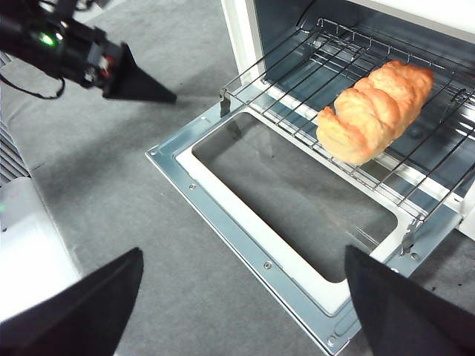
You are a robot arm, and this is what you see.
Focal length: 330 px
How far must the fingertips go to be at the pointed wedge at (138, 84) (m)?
0.317 m.
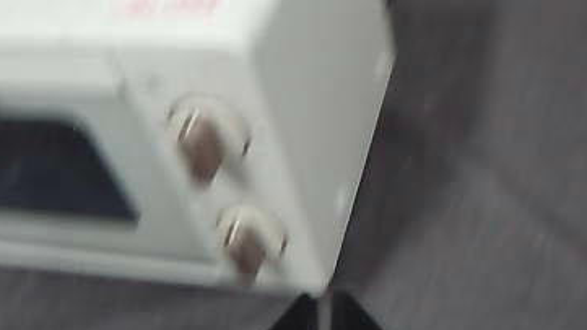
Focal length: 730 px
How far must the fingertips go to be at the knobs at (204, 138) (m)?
0.192 m.
